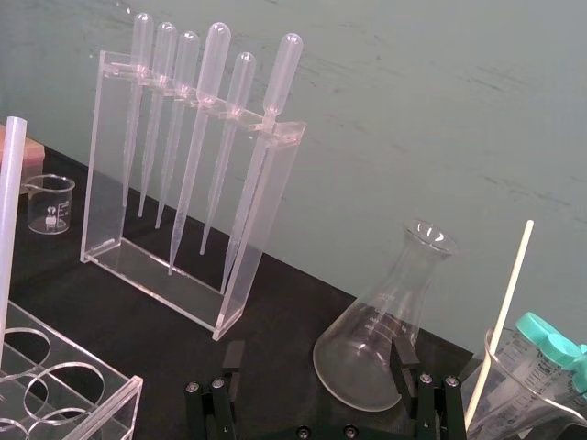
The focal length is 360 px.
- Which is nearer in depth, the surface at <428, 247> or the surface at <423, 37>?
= surface at <428, 247>
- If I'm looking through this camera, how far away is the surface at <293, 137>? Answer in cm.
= 25.9
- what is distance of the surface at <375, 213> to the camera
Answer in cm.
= 64.6
